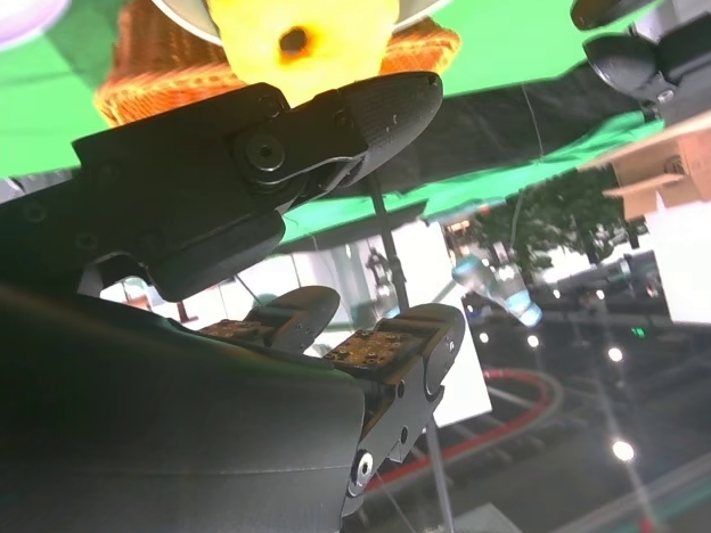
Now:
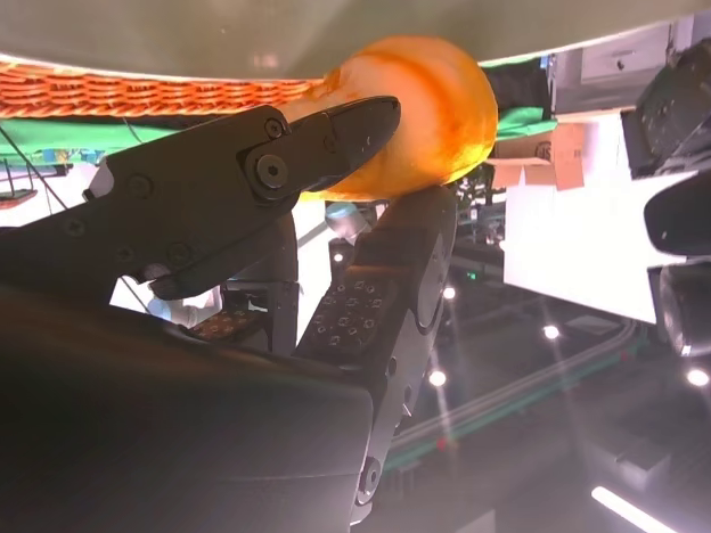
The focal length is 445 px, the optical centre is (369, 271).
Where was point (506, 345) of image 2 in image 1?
[703, 404]
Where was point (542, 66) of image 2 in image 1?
hidden
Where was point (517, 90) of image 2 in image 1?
[607, 100]
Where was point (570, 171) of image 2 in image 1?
out of view
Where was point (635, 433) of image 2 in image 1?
out of view
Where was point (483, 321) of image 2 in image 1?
[665, 380]
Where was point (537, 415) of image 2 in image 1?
out of view
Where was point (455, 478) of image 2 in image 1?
out of view
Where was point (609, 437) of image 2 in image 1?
out of view
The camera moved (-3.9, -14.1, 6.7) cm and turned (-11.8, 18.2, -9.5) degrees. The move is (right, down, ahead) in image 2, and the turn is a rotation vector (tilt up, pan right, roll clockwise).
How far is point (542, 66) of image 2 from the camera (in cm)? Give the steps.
In image 1: hidden, so can't triangulate
Depth by eye ≈ 108.2 cm
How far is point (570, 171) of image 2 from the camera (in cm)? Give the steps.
In image 1: out of view, so can't triangulate
Depth by eye ≈ 212.3 cm
